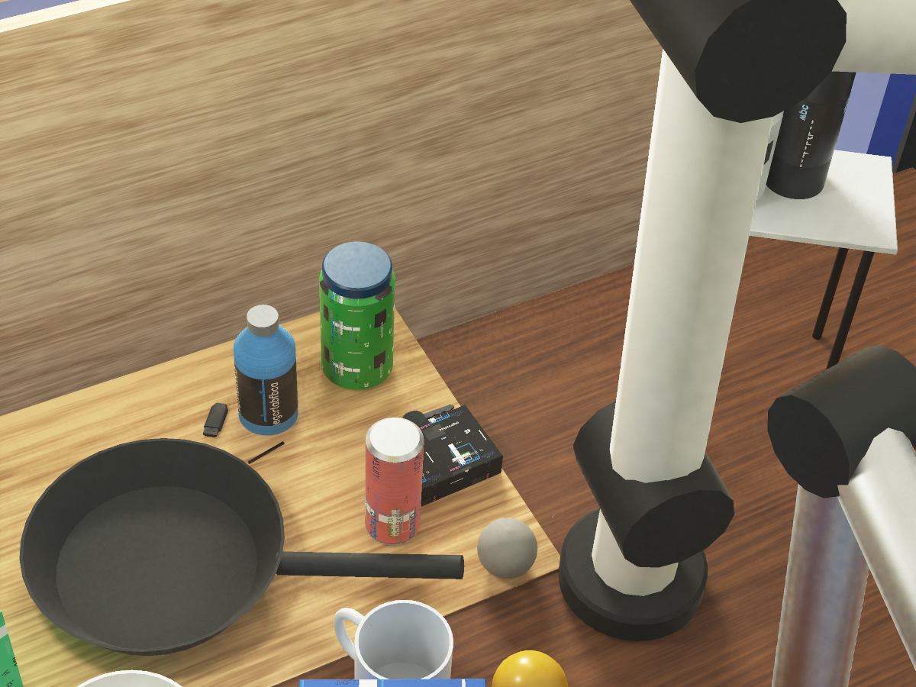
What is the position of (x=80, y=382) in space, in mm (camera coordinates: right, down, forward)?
(-461, 48, 1968)

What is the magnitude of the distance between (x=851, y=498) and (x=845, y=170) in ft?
1.962

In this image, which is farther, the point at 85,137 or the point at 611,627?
the point at 85,137

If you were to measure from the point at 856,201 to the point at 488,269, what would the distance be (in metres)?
0.741

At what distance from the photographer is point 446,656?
4.415 ft

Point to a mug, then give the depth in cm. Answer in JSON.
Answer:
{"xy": [398, 641], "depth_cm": 142.4}

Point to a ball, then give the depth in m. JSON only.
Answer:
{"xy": [507, 548], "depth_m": 1.481}

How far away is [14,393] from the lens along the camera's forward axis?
1926mm

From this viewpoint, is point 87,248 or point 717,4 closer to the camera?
point 717,4

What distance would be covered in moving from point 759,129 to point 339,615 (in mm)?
582

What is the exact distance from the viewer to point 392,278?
159.8cm

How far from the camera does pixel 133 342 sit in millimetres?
1964

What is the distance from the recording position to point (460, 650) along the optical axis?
1.466 meters

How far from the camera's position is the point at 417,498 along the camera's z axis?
1.503 m

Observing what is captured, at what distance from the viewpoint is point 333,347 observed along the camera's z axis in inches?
64.15

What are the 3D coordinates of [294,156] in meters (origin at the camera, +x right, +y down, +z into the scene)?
(-0.191, -0.219, 1.879)

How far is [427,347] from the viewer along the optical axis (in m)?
1.720

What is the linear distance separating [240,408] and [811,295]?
652mm

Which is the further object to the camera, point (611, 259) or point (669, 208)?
point (611, 259)
